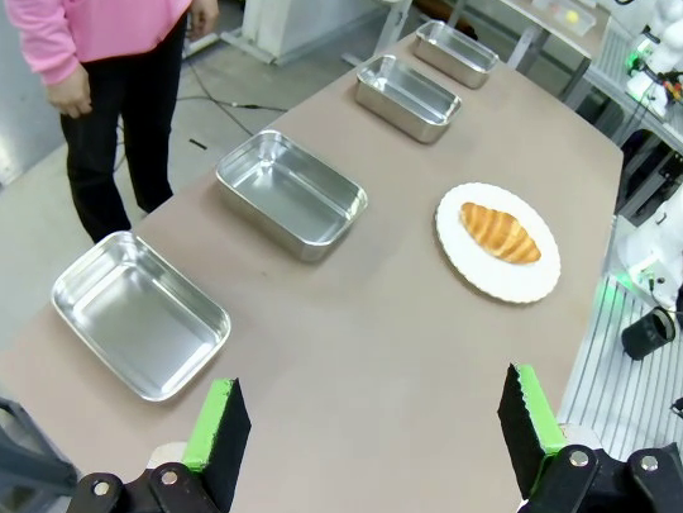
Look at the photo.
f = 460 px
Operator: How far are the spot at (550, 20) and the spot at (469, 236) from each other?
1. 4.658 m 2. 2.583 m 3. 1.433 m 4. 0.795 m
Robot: 3
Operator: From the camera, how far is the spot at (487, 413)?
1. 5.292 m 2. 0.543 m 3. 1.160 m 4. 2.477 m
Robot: 2
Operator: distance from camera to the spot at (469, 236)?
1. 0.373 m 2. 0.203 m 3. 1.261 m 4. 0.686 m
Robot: 4
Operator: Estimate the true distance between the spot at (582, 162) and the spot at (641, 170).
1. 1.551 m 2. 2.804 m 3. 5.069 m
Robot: 1
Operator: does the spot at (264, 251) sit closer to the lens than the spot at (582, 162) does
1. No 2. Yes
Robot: 2
